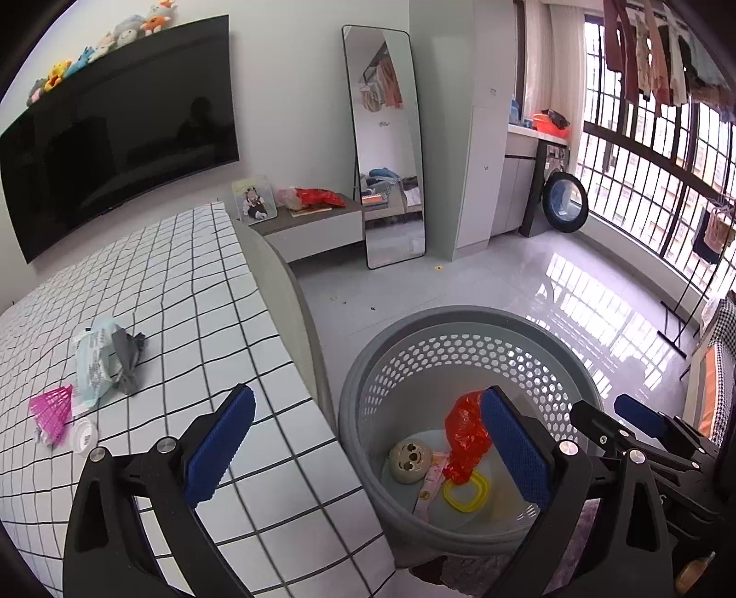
### Let me know the depth of the point at (496,338).
A: 21.3 cm
B: 31.8 cm
B

### Tell me the distance from the viewpoint to the point at (464,522).
A: 17.5 cm
B: 31.8 cm
B

### How far does the point at (327,437) sit from the point at (328,132)?
A: 104.7 cm
B: 215.9 cm
C: 150.3 cm
C

### Let me know the depth of the point at (195,232).
A: 44.1 cm
B: 81.2 cm
A

